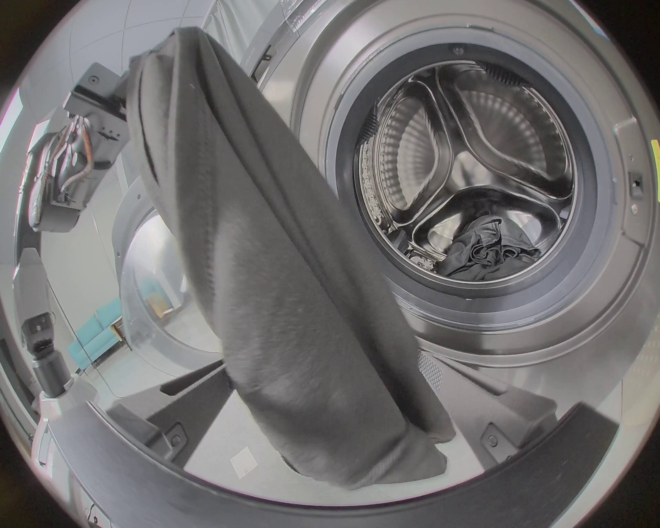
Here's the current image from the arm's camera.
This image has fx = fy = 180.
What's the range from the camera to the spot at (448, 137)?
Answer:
The camera sees the spot at (448, 137) at a depth of 29.2 cm.
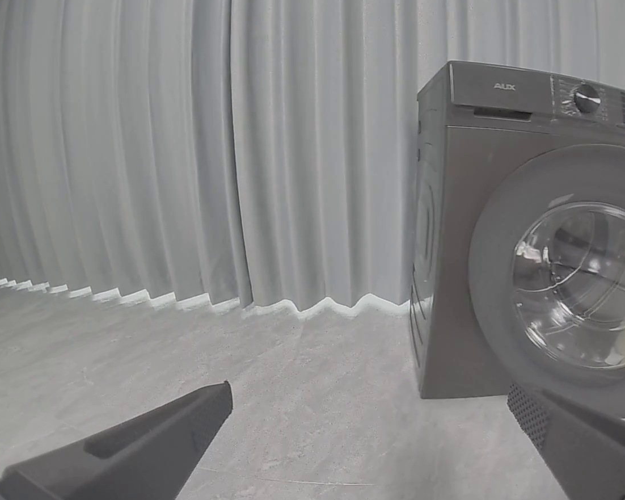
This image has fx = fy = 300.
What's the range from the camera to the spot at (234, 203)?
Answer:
The camera sees the spot at (234, 203) at a depth of 112.3 cm.
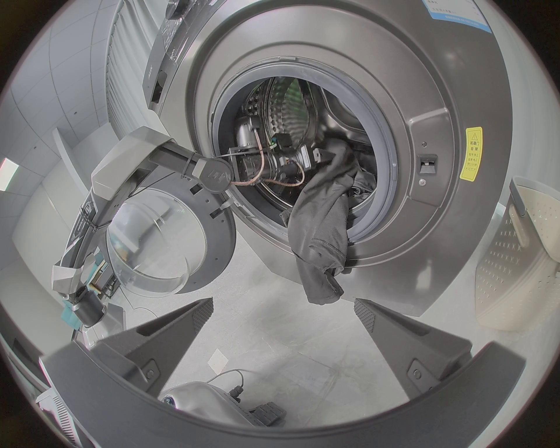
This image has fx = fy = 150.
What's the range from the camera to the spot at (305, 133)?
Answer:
The camera sees the spot at (305, 133) at a depth of 43.2 cm.
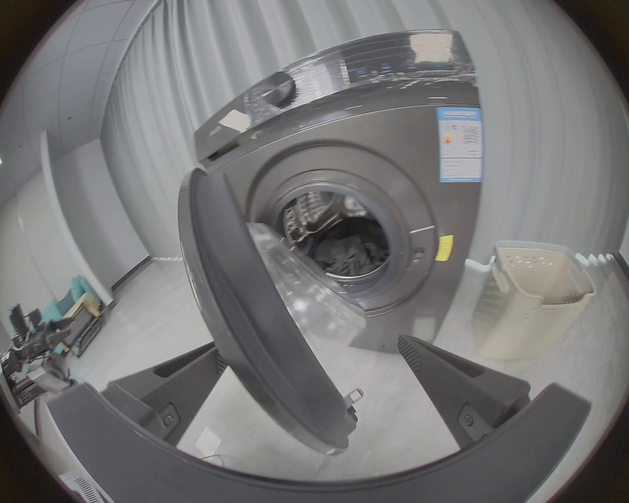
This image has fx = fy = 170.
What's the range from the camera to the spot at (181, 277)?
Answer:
The camera sees the spot at (181, 277) at a depth of 160.9 cm.
